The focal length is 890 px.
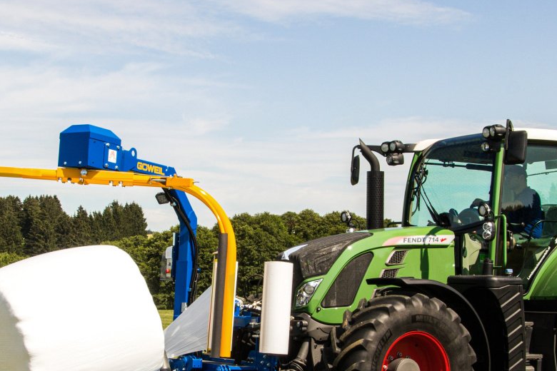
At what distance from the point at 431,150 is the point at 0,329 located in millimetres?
4737

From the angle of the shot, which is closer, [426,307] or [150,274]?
[426,307]

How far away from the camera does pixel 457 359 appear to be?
24.7 ft

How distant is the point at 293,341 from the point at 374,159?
7.60 ft

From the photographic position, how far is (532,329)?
853 centimetres

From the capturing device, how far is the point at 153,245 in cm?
6532

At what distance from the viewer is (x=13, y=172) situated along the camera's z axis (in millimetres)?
6632

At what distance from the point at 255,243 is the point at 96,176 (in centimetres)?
4811

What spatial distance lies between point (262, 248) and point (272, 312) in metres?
46.3

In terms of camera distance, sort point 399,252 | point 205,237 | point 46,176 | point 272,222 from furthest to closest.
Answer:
1. point 272,222
2. point 205,237
3. point 399,252
4. point 46,176

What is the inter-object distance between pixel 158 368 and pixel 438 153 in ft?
12.5

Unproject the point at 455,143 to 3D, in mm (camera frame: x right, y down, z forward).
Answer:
(1775, -413, 9114)

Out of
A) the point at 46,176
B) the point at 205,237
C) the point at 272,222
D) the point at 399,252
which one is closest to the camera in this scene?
the point at 46,176

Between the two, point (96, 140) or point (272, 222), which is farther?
point (272, 222)

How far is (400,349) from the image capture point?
7577 millimetres

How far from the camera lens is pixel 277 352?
7.03 m

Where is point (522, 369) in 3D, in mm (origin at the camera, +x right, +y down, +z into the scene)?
(2174, 1647, 8050)

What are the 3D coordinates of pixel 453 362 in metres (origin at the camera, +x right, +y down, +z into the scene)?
(1.47, 1.49, 7.53)

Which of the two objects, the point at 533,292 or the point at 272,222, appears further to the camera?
the point at 272,222

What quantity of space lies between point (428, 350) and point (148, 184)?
2775mm

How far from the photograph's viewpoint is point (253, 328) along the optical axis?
301 inches

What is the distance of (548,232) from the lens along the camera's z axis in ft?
29.9

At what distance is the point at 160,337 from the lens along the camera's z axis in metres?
7.06
